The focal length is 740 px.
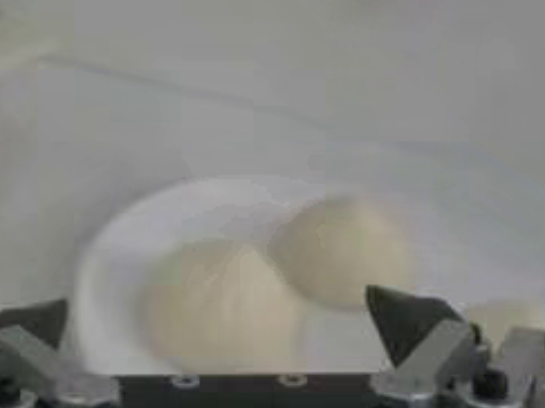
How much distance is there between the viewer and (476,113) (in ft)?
2.264

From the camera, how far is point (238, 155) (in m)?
0.670

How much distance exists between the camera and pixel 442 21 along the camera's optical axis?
65.8 centimetres

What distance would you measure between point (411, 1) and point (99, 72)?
0.292 metres

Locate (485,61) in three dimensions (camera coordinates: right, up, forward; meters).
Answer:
(0.186, 0.127, 0.671)

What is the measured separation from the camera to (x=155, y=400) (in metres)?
0.163

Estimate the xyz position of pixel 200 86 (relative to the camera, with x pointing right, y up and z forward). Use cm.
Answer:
(-6.9, 11.1, 68.6)

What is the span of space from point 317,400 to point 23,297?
243mm

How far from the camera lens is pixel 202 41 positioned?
669 millimetres

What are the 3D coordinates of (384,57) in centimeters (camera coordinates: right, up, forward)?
(9.9, 13.3, 67.2)

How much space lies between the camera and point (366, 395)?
0.547 ft

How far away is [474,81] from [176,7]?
27.7 cm

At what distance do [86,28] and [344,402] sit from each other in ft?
1.890

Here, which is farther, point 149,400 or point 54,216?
point 54,216

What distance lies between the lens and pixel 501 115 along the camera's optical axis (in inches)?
27.19

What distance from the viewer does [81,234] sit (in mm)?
426

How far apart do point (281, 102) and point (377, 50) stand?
0.099 metres

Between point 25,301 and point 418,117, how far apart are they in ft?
1.433

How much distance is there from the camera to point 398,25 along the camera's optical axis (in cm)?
66.1
